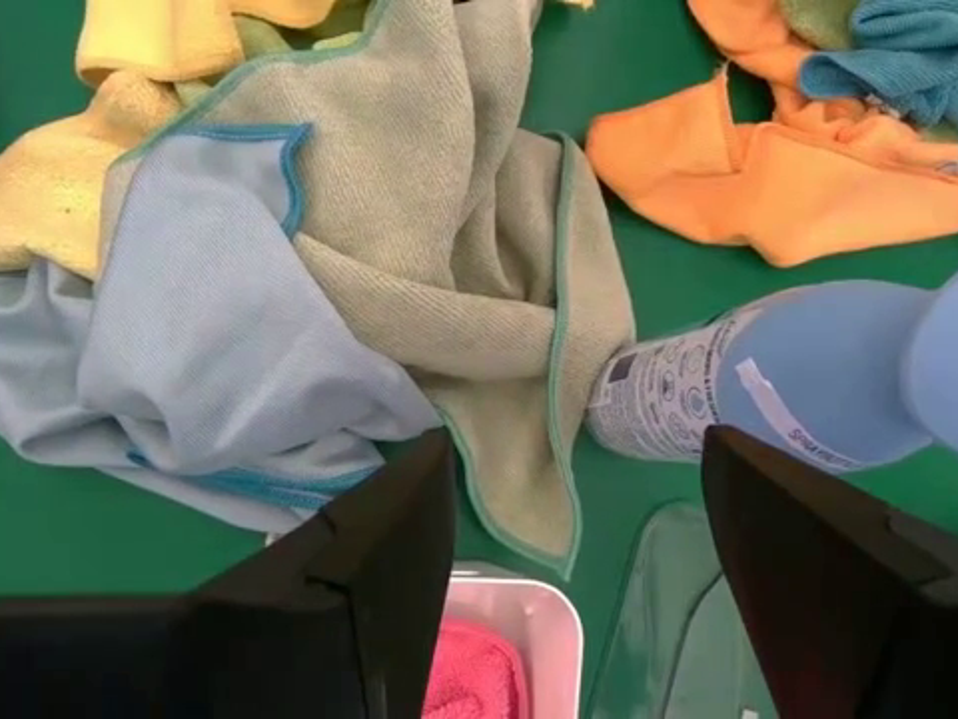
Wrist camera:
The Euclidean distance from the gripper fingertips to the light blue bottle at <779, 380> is 10 cm.
